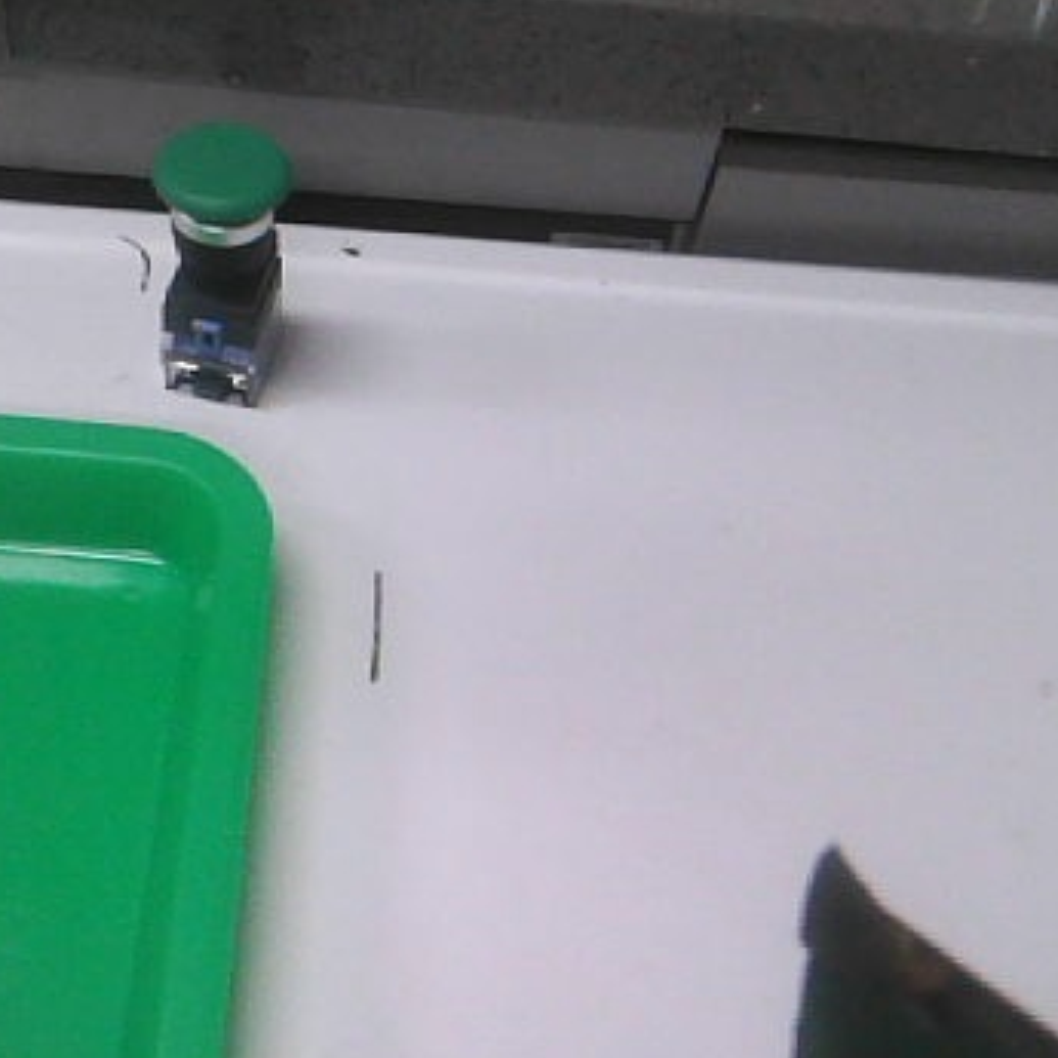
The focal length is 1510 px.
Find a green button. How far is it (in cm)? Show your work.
Pixel: (222, 176)
Edges: (154, 174), (289, 174)
Apparent size = 289 − 154 = 135 px
Actual size ≈ 3.7 cm
Distance = focal length × actual size ÷ apparent size = 1510 × 3.7 ÷ 135 = 41.4 cm
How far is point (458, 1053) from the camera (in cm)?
34.7
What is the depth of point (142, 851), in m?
0.370
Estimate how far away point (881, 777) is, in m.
0.402
